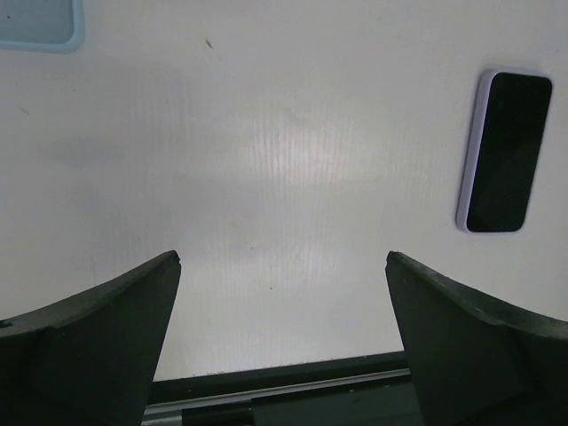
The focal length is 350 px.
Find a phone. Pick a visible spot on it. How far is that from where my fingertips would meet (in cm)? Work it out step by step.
Where the fingertips would meet: at (282, 258), depth ≈ 14.9 cm
Phone: at (513, 98), depth ≈ 30.3 cm
Ahead = object depth - fingertip depth = 30.3 - 14.9 = 15.4 cm
Right of the fingertips ≈ 20.1 cm
Down from the fingertips ≈ -12.3 cm
Total distance = √(ahead² + right² + down²) = √(15.4² + 20.1² + (-12.3)²) = 28.2 cm
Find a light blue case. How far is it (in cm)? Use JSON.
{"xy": [40, 26], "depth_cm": 21.4}
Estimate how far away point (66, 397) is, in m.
0.073
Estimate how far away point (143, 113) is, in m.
0.243
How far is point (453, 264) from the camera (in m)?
0.345
